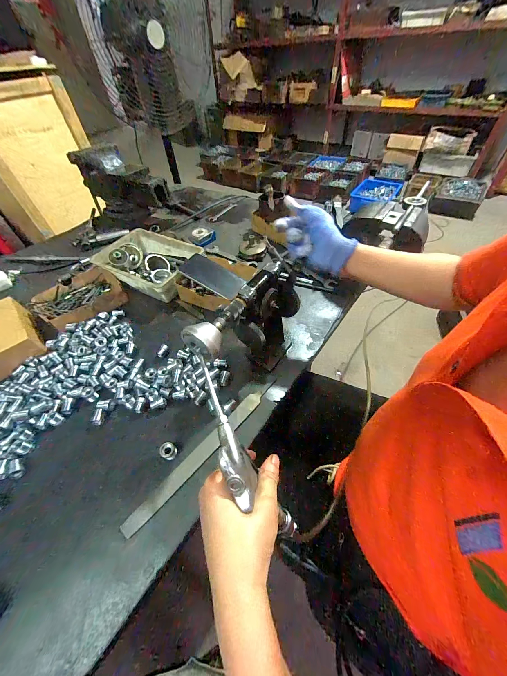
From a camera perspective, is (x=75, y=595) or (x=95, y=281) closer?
(x=75, y=595)

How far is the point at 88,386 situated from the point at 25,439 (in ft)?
0.369

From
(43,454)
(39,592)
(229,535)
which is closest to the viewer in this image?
(229,535)

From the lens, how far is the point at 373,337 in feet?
4.214

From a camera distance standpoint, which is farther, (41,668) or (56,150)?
(56,150)

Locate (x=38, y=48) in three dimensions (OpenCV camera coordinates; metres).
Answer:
(-1.234, -1.664, 1.425)

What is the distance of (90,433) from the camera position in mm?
409

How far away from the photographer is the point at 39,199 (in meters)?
1.643

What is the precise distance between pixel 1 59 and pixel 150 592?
7.862 feet

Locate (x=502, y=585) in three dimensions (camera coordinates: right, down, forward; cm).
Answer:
(13.7, 13.6, 13.6)

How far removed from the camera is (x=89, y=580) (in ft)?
0.980

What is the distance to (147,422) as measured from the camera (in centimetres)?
41.9

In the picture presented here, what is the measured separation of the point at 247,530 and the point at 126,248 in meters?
0.701

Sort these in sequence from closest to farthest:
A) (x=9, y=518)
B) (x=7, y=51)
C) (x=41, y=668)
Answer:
(x=41, y=668)
(x=9, y=518)
(x=7, y=51)

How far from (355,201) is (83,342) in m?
2.454

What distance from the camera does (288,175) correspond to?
2388mm

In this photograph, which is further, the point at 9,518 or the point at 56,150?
the point at 56,150

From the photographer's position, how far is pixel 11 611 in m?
0.278

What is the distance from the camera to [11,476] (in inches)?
14.45

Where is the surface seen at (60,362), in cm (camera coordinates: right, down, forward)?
(-38.2, 4.9, 49.2)

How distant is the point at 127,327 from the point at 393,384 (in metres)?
1.114

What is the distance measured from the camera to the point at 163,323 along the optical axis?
0.551 meters

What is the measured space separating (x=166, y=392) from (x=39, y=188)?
2008mm
